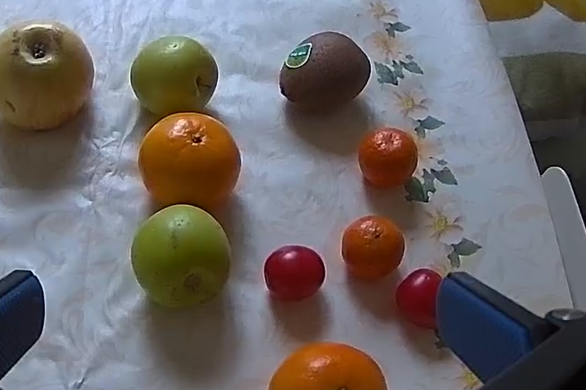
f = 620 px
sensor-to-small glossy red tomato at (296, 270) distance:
31.3 cm
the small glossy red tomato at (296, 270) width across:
3.2 cm
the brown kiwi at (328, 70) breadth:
5.7 cm
